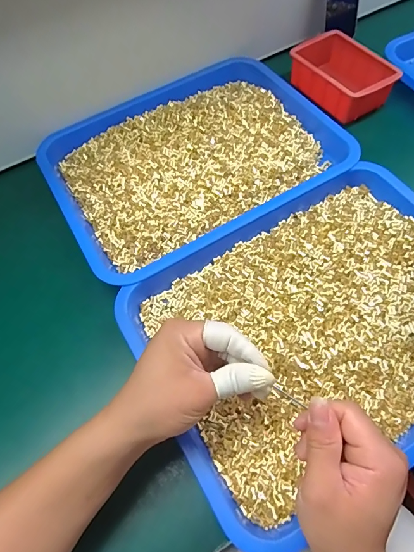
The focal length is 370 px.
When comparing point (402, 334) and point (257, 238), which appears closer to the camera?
point (402, 334)

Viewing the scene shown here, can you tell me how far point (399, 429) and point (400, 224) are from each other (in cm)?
23.4

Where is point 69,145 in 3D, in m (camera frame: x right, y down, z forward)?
(-0.206, -0.196, 0.555)

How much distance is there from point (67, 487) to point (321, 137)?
0.514 metres

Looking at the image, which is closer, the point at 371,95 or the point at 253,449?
the point at 253,449

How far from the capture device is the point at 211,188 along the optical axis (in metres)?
0.488

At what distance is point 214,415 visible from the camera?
1.194ft

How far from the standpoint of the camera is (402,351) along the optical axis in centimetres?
38.9

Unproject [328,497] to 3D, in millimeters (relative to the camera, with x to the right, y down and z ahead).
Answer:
(81, 149, 249)

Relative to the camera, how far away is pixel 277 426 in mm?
359

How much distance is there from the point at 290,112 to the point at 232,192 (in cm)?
18.0

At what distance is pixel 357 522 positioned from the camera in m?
0.243

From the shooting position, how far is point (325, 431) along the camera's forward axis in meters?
0.266

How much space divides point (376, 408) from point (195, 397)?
0.204 metres

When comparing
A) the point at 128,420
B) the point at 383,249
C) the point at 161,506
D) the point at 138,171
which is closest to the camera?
the point at 128,420

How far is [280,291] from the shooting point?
427 millimetres

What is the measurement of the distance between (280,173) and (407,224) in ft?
0.552

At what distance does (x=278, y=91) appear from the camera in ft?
1.899

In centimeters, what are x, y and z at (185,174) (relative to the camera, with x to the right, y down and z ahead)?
(-2.9, -14.0, 51.2)

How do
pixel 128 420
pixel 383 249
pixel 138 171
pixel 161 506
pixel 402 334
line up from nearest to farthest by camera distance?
pixel 128 420 → pixel 161 506 → pixel 402 334 → pixel 383 249 → pixel 138 171

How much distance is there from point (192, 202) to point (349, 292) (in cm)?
22.2

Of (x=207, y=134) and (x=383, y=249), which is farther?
(x=207, y=134)

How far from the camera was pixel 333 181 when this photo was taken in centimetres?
48.0
